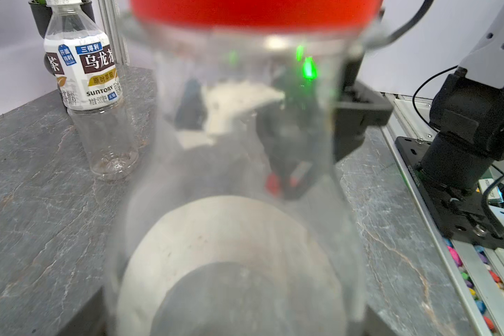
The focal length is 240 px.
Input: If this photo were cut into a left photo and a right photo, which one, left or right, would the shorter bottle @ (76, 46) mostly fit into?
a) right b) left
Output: b
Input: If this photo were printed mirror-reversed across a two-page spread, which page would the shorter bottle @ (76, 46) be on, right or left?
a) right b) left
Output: a
